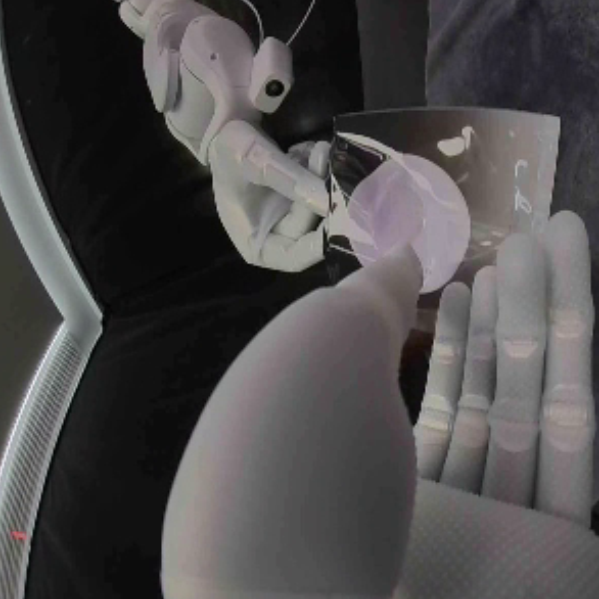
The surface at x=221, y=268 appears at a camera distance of five feet.
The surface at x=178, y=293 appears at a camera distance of five feet.
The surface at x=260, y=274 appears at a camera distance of five feet.
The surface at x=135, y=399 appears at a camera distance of four feet.
